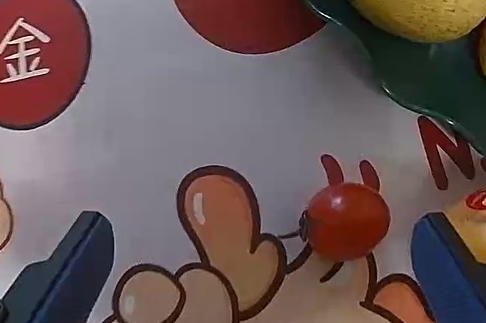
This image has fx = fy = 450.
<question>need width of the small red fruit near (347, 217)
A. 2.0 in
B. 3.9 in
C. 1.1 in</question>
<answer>C</answer>
